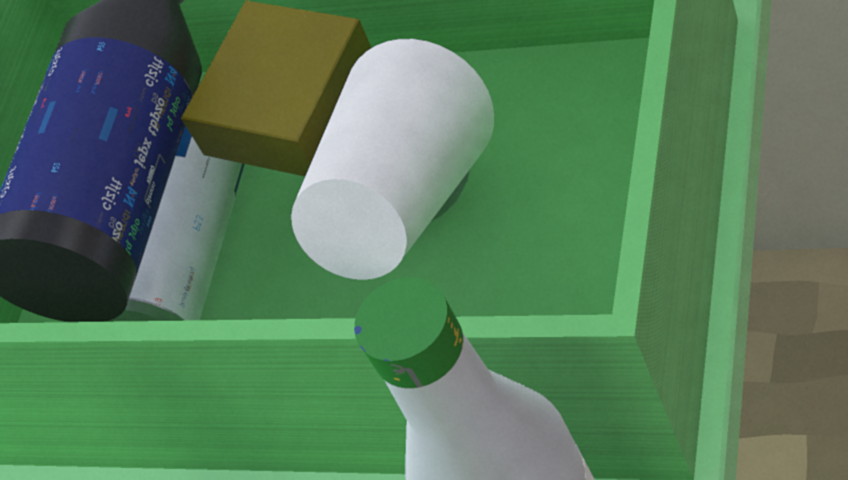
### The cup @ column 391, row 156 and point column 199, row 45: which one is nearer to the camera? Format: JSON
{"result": "cup @ column 391, row 156"}

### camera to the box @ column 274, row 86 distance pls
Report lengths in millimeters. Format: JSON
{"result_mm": 750}

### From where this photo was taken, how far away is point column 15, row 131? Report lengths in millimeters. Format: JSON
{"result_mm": 861}

